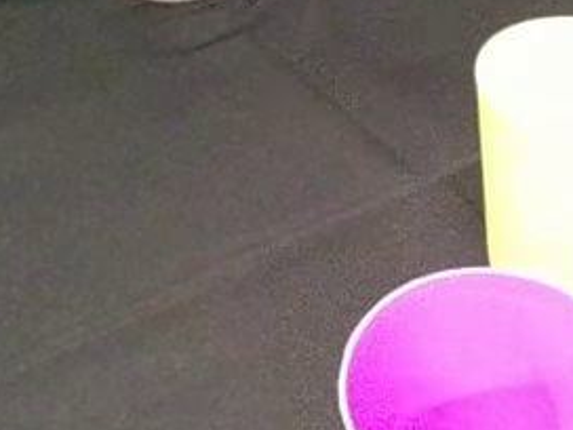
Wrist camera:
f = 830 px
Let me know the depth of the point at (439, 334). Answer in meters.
0.200 meters.
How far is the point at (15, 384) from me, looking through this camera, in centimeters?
28.2 centimeters.
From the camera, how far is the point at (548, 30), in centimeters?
26.0 centimeters.
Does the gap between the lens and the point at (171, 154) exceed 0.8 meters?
No.
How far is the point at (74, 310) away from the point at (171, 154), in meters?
0.086 meters.
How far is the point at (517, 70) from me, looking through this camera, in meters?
0.256 meters.
